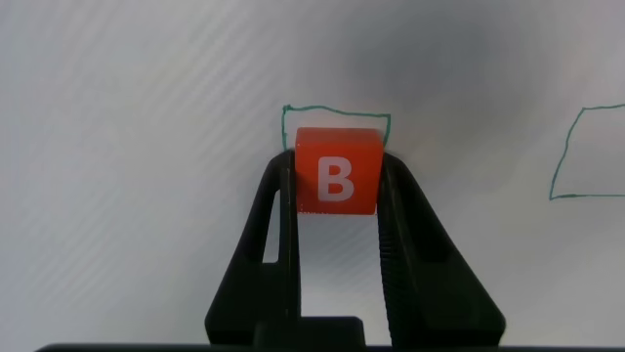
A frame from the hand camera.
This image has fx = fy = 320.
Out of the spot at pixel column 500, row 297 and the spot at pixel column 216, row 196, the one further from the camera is the spot at pixel column 500, row 297.
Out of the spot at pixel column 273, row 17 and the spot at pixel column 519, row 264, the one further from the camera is the spot at pixel column 519, row 264.
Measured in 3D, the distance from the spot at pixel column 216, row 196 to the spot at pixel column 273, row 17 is 7.3 centimetres.
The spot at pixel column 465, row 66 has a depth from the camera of 10.8 centimetres.
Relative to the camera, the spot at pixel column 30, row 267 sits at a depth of 15.1 centimetres.
